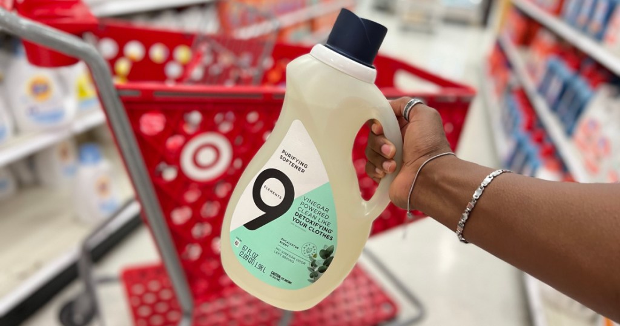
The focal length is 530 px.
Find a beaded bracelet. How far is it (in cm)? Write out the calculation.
Pixel: (474, 201)
Opposite edges: (456, 236), (497, 169)
Span in the image = √((497 - 456)² + (236 - 169)²) = 79 px
Actual span ≈ 6.9 cm
Depth = focal length · actual span / span in the image = 530 · 6.9 / 79 = 46.3 cm
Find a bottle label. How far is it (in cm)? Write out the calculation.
Pixel: (287, 217)
Opposite edges: (278, 286), (300, 121)
Span in the image = √((300 - 278)² + (286 - 121)²) = 166 px
Actual span ≈ 16.0 cm
Depth = focal length · actual span / span in the image = 530 · 16.0 / 166 = 51.1 cm
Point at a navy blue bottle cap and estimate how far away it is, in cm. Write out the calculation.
Pixel: (356, 37)
Opposite edges: (333, 26), (378, 48)
Span in the image = √((378 - 333)² + (48 - 26)²) = 50 px
Actual span ≈ 4.4 cm
Depth = focal length · actual span / span in the image = 530 · 4.4 / 50 = 46.6 cm
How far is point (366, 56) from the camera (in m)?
0.47
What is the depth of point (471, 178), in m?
0.47
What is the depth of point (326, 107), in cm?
48.7
